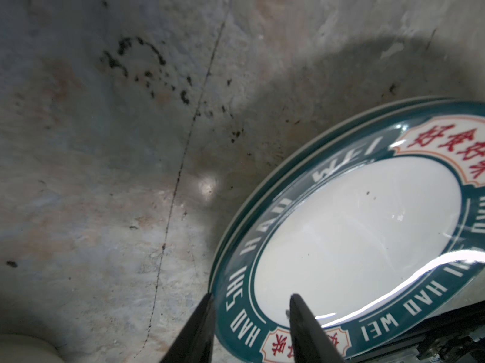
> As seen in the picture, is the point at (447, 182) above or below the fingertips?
above
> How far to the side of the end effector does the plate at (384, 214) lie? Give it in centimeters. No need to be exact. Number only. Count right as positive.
8
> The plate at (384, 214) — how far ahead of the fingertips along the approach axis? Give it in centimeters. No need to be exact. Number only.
4
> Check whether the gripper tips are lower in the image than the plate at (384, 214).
yes
